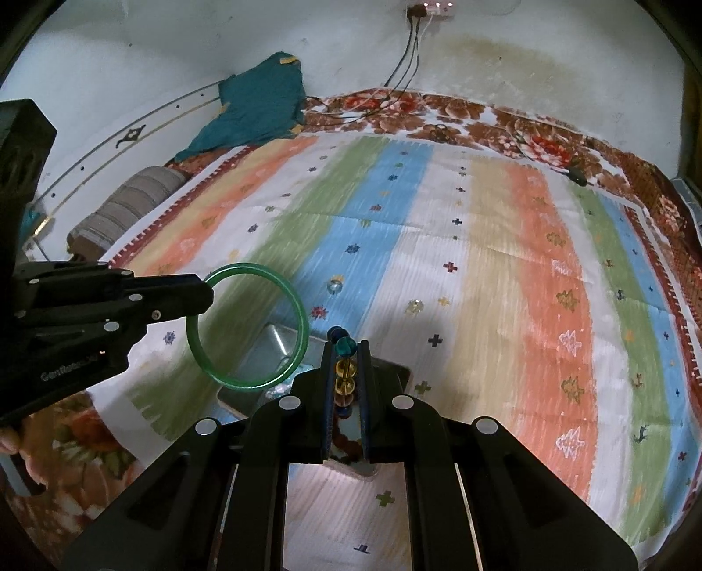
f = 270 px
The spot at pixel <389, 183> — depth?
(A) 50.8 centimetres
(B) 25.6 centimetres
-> A
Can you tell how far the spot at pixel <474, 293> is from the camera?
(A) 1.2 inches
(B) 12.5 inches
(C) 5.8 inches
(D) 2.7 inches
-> B
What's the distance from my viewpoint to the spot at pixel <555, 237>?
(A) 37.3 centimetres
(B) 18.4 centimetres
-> A
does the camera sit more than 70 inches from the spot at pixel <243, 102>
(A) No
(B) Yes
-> A
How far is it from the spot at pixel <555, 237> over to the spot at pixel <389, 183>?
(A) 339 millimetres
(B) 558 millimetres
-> A
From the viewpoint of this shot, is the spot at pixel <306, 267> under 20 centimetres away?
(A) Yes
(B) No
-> B
